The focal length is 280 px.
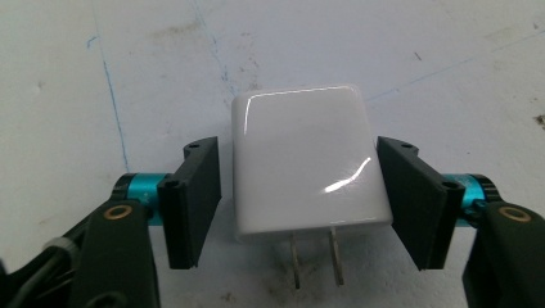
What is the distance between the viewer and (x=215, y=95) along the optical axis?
0.132 meters

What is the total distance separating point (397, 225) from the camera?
8.1cm

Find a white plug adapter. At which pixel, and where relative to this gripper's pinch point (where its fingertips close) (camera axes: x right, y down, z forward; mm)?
(309,159), offset (1, -6, -31)

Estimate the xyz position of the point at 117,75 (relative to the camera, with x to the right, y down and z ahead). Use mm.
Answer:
(-78, -40, 140)

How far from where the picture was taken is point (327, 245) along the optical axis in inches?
4.04

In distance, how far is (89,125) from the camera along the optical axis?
0.129 metres

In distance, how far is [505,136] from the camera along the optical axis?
117mm

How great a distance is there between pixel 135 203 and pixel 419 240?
71mm

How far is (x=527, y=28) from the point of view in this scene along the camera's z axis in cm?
14.1

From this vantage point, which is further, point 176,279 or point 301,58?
point 301,58

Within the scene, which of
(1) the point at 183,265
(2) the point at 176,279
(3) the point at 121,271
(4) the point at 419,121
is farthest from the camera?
(4) the point at 419,121

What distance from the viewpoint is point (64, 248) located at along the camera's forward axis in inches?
2.41

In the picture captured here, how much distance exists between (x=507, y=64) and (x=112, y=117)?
0.189 m

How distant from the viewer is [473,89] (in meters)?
0.128

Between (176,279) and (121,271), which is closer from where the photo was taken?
(121,271)

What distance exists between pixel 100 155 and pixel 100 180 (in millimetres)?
12

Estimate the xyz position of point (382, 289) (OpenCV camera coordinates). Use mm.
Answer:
(38, 47, 96)
